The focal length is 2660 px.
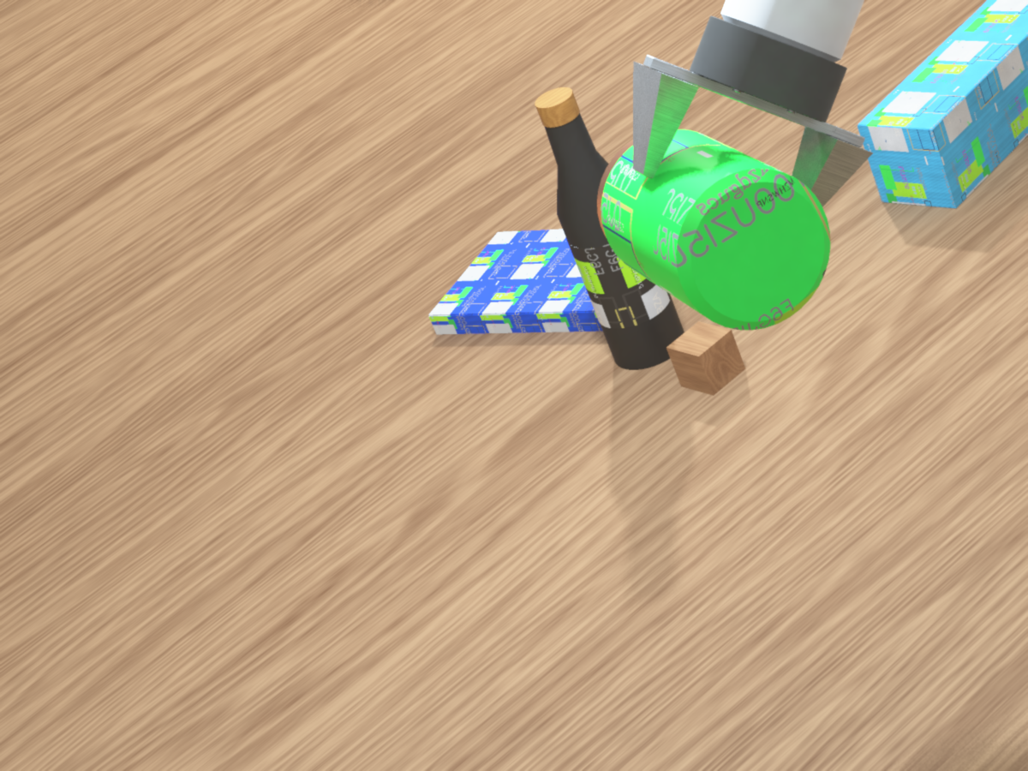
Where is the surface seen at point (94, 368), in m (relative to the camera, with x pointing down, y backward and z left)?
(-0.015, -2.430, 0.383)

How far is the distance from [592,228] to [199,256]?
25.37 inches

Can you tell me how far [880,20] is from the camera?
2.46 meters

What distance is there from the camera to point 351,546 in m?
2.02

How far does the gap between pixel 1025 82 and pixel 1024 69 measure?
1.1cm

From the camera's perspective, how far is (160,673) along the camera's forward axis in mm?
1963

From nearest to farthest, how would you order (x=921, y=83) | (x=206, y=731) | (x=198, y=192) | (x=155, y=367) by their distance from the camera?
(x=206, y=731), (x=921, y=83), (x=155, y=367), (x=198, y=192)

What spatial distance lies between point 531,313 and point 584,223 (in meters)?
0.18

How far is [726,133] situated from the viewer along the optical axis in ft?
7.81

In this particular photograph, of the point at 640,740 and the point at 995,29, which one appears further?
the point at 995,29

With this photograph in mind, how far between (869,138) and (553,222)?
333 millimetres

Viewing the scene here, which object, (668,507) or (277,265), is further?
(277,265)

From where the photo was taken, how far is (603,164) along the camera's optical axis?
202.1 cm

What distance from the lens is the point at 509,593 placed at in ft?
6.21

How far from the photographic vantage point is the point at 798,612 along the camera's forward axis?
5.758 ft

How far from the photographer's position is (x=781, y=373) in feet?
6.59

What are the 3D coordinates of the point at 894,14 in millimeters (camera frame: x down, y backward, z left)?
(-343, -2463, -353)

